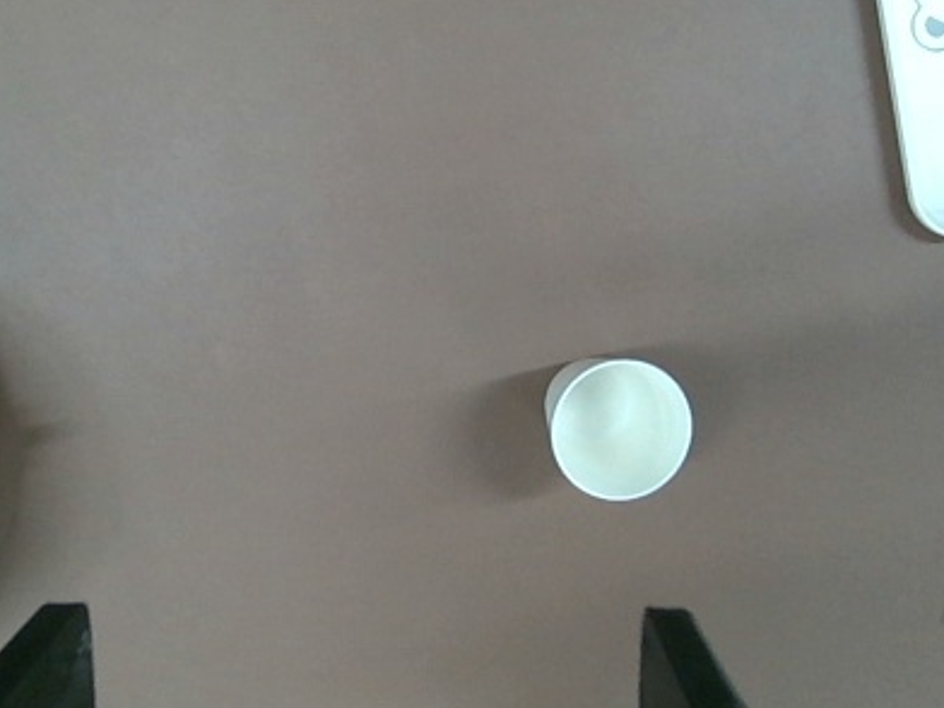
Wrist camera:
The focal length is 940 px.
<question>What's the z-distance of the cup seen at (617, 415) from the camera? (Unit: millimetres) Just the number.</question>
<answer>527</answer>
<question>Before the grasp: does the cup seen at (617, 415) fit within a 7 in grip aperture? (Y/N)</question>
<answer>Y</answer>
